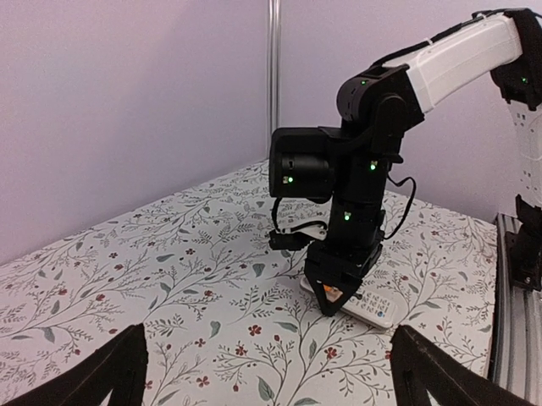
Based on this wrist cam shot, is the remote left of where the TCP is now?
No.

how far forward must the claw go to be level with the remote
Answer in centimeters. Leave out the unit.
18.1

